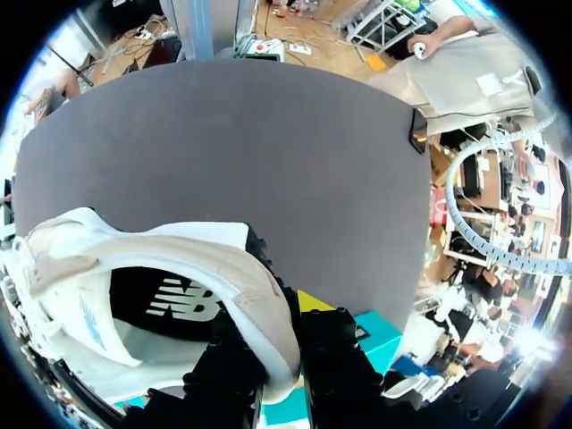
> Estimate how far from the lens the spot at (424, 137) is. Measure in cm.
About 45.1 cm.
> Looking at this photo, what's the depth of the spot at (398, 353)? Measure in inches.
About 72.7 in.
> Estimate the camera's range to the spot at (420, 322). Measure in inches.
About 73.4 in.
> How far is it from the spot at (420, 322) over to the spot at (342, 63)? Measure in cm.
About 320.7 cm.
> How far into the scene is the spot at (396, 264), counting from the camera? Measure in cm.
About 47.4 cm.
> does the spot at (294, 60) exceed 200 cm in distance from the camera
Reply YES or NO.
NO.
